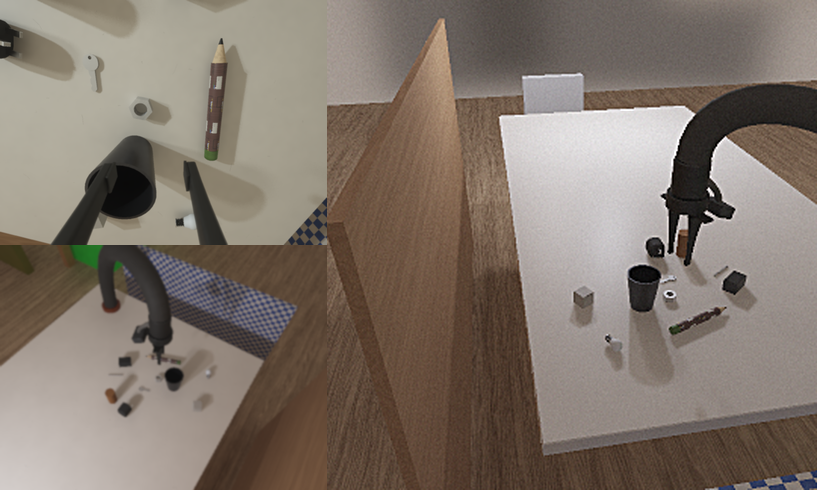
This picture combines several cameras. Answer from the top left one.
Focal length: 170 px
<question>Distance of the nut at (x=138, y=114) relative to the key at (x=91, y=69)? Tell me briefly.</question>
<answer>Roughly 3.0 in.</answer>
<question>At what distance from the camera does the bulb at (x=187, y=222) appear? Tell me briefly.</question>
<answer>10.5 in from the camera.</answer>
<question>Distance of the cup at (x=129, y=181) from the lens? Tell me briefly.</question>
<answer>Looks like 8.7 in.</answer>
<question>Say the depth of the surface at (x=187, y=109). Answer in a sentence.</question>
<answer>I'd estimate 8.6 in.</answer>
